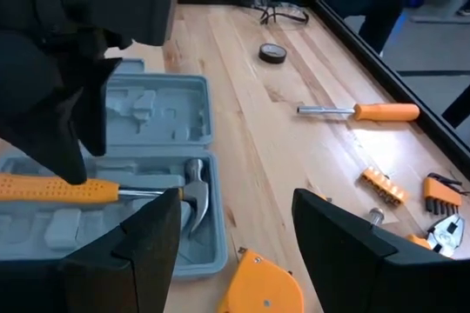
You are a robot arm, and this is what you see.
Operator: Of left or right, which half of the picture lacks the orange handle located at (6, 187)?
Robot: right
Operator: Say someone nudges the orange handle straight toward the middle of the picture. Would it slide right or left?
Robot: right
